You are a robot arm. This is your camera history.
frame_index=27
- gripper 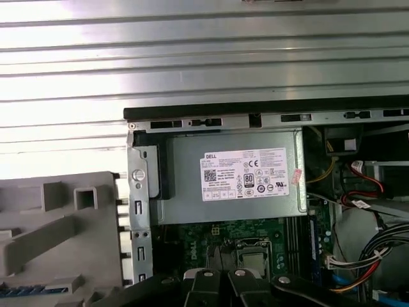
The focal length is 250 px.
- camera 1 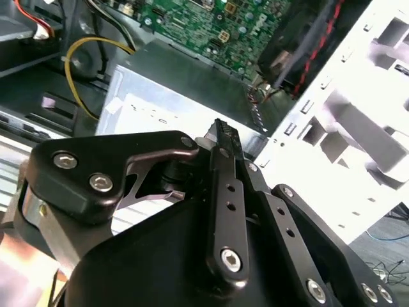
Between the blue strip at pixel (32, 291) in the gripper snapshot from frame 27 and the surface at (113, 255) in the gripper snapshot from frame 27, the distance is 11.3 centimeters.
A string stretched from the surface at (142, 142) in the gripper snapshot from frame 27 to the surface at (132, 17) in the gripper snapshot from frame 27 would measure 26.9 centimeters.
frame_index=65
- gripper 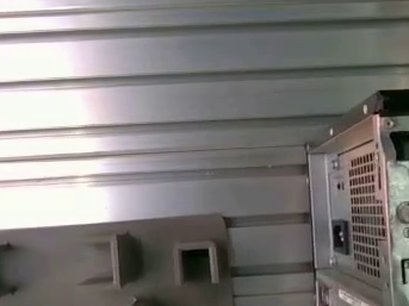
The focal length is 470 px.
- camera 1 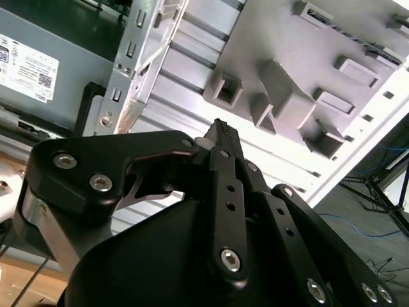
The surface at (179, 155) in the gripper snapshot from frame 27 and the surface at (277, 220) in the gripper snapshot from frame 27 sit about 21.2 centimeters from each other.
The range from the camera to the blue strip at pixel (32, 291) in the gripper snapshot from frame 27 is 34.4 centimeters.
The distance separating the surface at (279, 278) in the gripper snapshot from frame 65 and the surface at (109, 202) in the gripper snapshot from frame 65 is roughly 14.9 centimeters.
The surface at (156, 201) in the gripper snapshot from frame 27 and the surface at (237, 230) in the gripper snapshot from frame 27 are 18.1 centimeters apart.
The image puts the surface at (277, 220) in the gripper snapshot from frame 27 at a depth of 36.6 centimeters.
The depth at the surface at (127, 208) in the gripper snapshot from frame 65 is 37.6 centimeters.
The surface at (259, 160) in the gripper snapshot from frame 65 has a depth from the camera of 38.0 centimeters.
